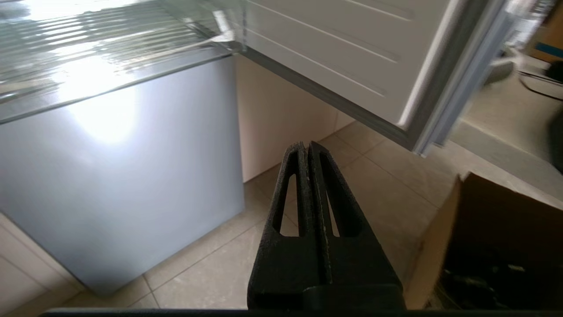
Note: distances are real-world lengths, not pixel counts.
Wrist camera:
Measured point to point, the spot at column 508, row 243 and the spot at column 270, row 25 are 112.0 cm apart.
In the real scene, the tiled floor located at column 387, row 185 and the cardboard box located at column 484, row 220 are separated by 45.3 cm, point to point.
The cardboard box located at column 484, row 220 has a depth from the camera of 102.0 cm.
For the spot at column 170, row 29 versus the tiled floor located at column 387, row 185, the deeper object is the tiled floor located at column 387, row 185.
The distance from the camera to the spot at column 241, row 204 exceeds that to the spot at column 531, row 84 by 71.7 cm.
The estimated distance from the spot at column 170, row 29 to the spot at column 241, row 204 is 74.5 cm.
